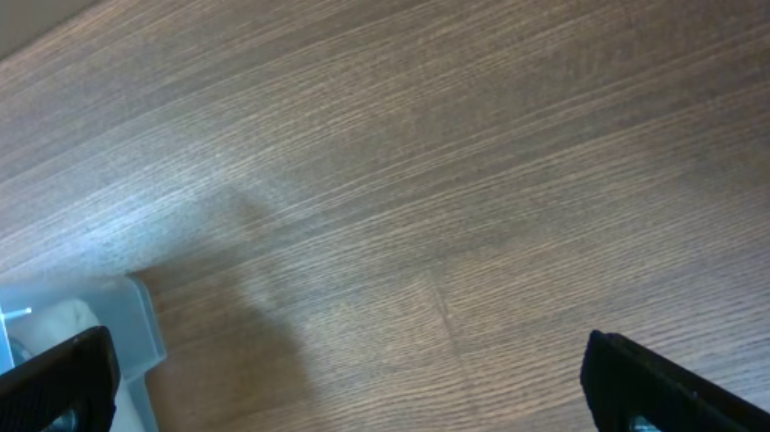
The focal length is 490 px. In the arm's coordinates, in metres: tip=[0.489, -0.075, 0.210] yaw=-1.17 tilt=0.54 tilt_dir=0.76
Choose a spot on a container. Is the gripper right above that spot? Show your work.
Container: pixel (35, 313)
Spot straight below the gripper: (434, 255)
Offset right in the picture ~ -0.204 m
Offset up in the picture ~ -0.029 m
Picture right, in the arm's axes = (cos(yaw), sin(yaw)) = (cos(-1.17), sin(-1.17)) = (0.390, -0.921)
Picture up, in the arm's axes = (-sin(yaw), cos(yaw)) = (0.921, 0.390)
Move = offset right * picture right + offset up * picture up = -0.204 * (0.390, -0.921) + (-0.029) * (0.921, 0.390) = (-0.106, 0.177) m
Target = tip + move = (0.489, -0.075) + (-0.106, 0.177) = (0.383, 0.102) m
Length of the move = sqrt((-0.106)**2 + 0.177**2) = 0.206 m
Lined up (within 0.02 m)? 0.206 >= 0.02, so no
